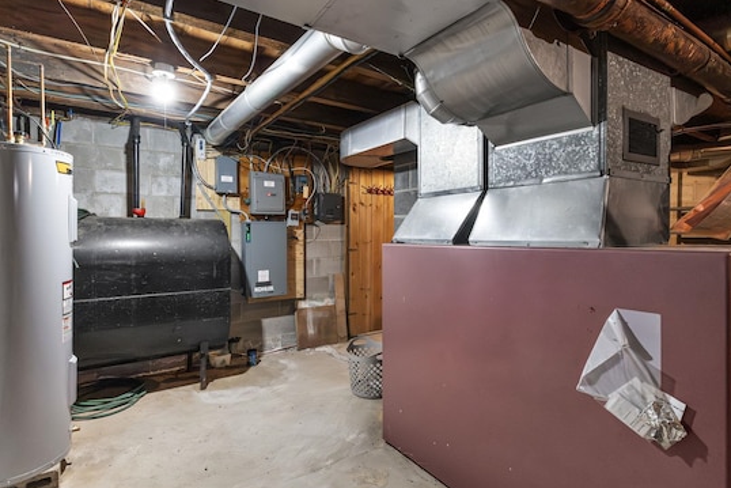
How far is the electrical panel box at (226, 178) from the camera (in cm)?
360.9
